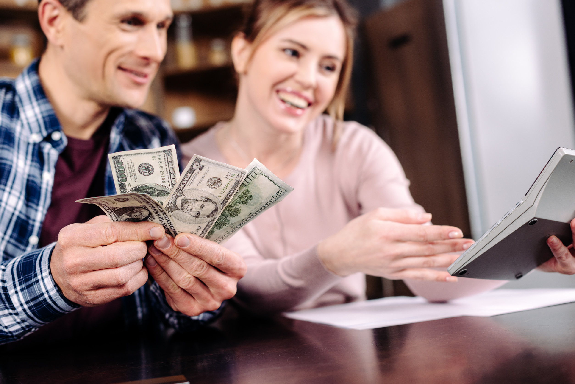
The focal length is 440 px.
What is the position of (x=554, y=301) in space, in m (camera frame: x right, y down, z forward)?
(0.55, 0.22, 0.91)

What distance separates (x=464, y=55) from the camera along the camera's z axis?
2477 mm

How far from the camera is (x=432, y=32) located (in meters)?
2.55

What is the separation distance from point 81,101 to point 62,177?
219mm

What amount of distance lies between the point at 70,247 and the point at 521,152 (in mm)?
2304

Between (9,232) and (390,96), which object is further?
(390,96)

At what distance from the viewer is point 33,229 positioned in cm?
106

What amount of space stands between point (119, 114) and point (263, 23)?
52 cm

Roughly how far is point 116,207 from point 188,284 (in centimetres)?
23

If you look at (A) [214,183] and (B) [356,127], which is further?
(B) [356,127]

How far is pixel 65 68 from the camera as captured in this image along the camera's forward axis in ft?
3.94

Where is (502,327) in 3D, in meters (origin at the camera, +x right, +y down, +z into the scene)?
(0.36, 0.23, 0.74)

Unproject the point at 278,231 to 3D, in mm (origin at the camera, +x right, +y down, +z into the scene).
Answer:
(-29, 125, 1412)

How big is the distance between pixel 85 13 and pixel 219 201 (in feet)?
2.42

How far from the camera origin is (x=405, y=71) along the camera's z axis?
275cm

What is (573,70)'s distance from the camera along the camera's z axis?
218 cm

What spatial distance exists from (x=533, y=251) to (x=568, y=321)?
17cm

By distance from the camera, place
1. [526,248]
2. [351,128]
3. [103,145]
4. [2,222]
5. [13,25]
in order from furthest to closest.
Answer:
[13,25]
[351,128]
[103,145]
[2,222]
[526,248]

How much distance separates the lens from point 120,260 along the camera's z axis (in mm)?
719

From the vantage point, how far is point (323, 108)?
1507 millimetres

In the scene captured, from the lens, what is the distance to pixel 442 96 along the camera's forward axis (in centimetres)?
254

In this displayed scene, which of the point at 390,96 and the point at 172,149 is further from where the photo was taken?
the point at 390,96

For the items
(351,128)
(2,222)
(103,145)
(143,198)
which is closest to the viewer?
(143,198)
